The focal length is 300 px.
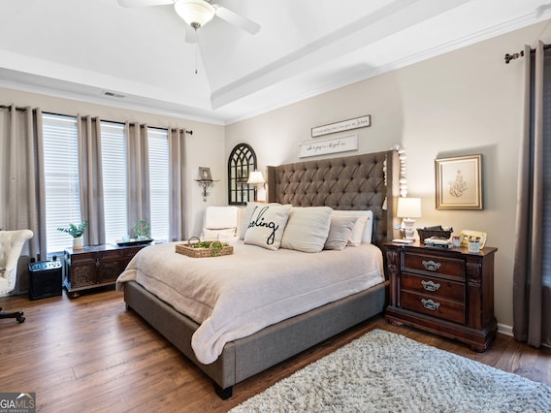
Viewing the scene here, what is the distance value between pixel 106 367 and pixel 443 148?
3317 millimetres

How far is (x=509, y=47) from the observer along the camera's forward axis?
97.0 inches

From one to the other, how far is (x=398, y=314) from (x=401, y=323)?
0.25 feet

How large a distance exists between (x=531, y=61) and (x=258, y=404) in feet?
10.2

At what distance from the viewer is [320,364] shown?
6.82 ft

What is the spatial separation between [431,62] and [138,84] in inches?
143

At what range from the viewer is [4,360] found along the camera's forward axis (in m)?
2.25

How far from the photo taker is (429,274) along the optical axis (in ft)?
8.27

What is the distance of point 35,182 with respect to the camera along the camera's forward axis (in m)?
3.85

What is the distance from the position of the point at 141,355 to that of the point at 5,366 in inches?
34.6

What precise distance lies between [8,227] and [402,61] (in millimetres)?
4839

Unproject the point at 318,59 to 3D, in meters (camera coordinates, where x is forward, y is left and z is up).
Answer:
(3.20, -0.46, 1.55)

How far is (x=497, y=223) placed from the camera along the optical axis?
8.41ft

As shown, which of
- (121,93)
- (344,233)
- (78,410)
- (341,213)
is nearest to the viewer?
(78,410)

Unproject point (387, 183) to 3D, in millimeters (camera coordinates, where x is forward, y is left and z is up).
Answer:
(3085, -1148, 232)

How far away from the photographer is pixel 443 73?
285 centimetres

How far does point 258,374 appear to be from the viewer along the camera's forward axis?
2.03 meters

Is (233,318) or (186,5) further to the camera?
(186,5)

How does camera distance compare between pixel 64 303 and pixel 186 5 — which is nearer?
pixel 186 5

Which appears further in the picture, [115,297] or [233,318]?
[115,297]

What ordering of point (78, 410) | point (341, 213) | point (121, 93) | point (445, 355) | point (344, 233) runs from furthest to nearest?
point (121, 93)
point (341, 213)
point (344, 233)
point (445, 355)
point (78, 410)

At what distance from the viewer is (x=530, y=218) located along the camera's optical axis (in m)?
2.34

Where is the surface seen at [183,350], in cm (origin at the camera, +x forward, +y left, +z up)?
(211, 63, -99)
